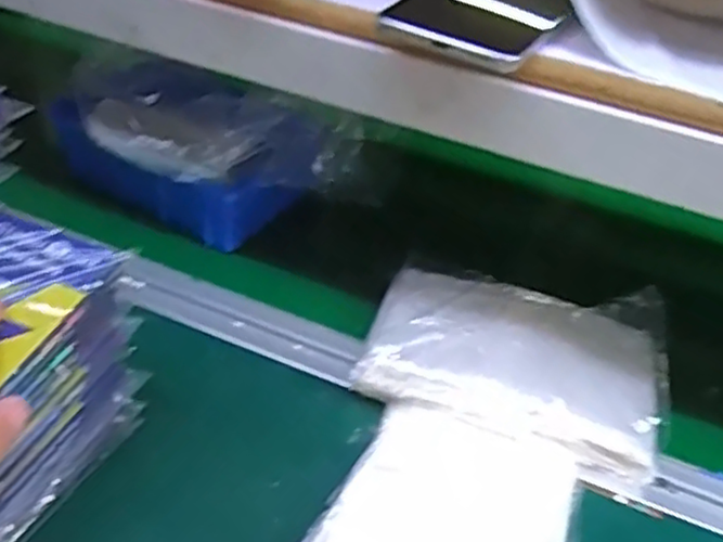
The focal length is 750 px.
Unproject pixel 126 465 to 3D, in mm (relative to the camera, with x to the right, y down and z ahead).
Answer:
(-133, 110, 425)

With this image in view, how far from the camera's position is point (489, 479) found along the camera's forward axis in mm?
438

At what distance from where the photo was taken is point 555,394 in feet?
1.49

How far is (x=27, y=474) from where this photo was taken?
37.8 cm

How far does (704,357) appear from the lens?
84.4cm

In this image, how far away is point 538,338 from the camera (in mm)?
489

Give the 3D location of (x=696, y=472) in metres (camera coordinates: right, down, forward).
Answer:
(0.210, 0.126, 0.469)

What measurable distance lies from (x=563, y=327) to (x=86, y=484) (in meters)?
0.31

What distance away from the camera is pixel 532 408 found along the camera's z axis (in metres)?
0.45

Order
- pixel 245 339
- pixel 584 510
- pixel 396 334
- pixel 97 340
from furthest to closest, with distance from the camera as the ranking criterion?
pixel 245 339 > pixel 396 334 > pixel 584 510 > pixel 97 340

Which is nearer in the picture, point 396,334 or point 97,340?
point 97,340

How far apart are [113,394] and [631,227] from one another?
0.58 metres

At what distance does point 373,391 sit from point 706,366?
538mm

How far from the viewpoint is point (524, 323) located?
0.50 m

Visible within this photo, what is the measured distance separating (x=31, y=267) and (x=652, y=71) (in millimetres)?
318

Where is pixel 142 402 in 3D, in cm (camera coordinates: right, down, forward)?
(-13.0, 7.8, 44.6)

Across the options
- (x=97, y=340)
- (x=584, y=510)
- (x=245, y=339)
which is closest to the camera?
(x=97, y=340)

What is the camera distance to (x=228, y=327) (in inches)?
20.99

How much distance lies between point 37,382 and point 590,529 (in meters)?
0.30

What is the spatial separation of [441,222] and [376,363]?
0.41 meters

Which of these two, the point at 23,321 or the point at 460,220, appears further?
the point at 460,220

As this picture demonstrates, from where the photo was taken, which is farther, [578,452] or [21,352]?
[578,452]

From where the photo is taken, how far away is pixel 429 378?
0.46 meters
